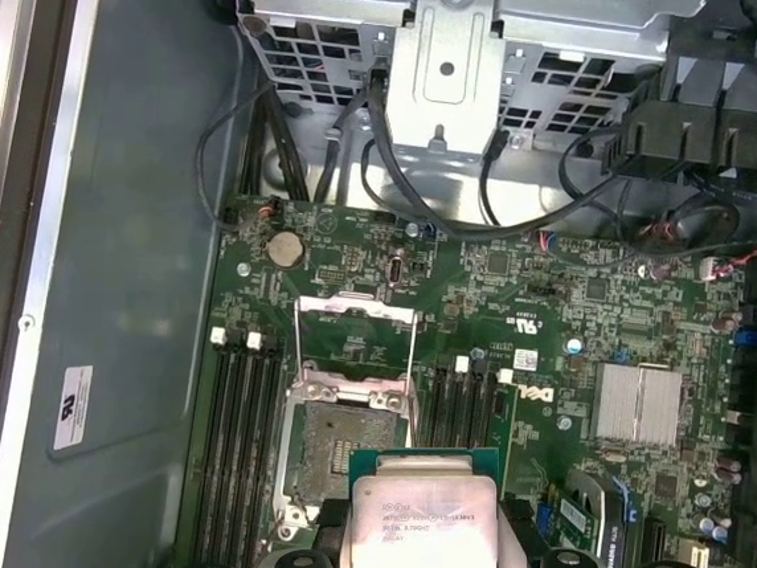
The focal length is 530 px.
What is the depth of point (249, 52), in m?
0.31
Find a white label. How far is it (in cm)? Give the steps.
Position in the image: (77, 378)
Edge pixels: (67, 447), (79, 367)
Size in the image = √((79 - 67)² + (447 - 367)²) = 81 px
True size ≈ 3.0 cm
Distance from the camera = focal length × true size / size in the image = 530 × 3.0 / 81 = 19.6 cm
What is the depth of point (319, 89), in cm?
29.9
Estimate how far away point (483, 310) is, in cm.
30.3
